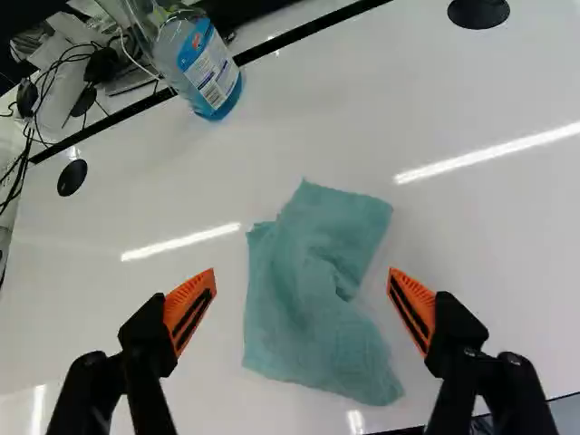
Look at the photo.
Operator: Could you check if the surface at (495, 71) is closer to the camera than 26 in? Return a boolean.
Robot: true
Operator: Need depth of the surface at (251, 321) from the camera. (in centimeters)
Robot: about 26.7 cm
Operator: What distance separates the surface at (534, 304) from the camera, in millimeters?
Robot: about 215 mm
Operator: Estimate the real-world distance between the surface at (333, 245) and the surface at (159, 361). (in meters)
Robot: about 0.198 m
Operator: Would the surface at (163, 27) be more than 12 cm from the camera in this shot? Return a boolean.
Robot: true
